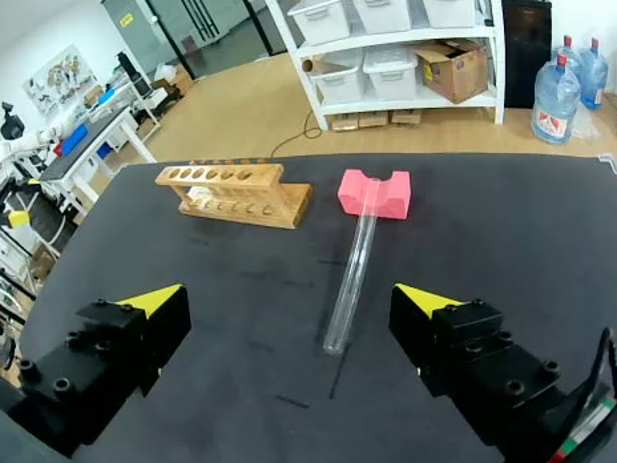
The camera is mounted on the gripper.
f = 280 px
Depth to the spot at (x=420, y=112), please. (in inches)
58.7 in
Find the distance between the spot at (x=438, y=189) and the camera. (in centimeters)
32.7 cm
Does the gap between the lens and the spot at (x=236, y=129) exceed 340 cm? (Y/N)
N
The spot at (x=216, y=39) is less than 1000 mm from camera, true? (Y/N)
N
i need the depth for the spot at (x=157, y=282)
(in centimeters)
39.6 cm
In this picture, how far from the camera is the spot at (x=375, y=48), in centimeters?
139.2 cm
